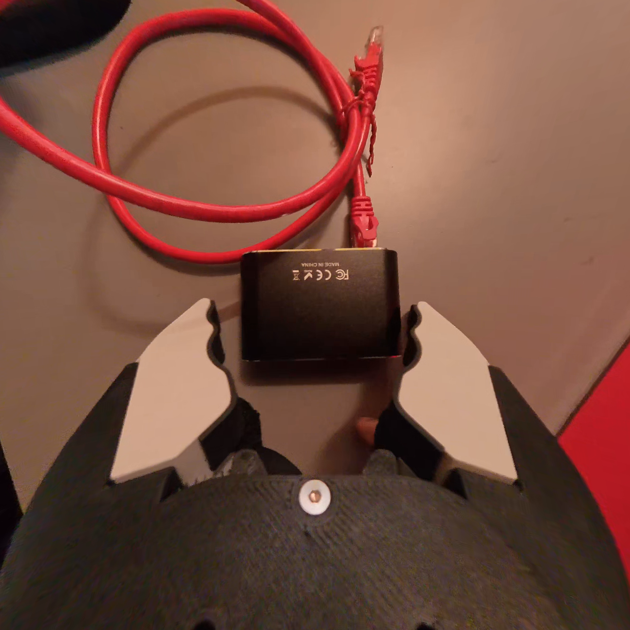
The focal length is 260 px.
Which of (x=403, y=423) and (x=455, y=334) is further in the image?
(x=455, y=334)

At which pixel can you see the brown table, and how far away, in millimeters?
(494,170), 148 millimeters

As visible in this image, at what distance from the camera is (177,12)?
146 mm

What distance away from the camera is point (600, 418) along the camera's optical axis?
0.413 feet

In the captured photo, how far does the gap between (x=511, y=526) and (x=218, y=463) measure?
6.7 centimetres

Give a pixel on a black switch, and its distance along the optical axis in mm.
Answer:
(318, 306), 119 mm

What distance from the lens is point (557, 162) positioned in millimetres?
149

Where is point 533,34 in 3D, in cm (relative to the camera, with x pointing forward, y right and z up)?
(15.3, 12.7, 16.2)

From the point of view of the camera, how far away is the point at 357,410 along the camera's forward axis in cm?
13.9

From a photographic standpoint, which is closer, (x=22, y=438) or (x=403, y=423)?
(x=403, y=423)

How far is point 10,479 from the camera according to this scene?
14.0 centimetres

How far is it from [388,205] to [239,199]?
8.2 cm

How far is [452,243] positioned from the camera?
0.477 feet

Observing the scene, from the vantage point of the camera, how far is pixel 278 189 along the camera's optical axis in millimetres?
146

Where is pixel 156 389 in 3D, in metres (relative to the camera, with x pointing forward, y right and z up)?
(0.076, -0.045, -0.021)

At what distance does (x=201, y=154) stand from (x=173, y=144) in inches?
0.65

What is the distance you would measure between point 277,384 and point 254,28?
0.200 meters

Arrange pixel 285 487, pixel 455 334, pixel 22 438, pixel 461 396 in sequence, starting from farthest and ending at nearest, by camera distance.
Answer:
1. pixel 22 438
2. pixel 455 334
3. pixel 461 396
4. pixel 285 487

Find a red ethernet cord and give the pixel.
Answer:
(205,208)

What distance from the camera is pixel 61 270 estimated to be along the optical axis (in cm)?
14.1
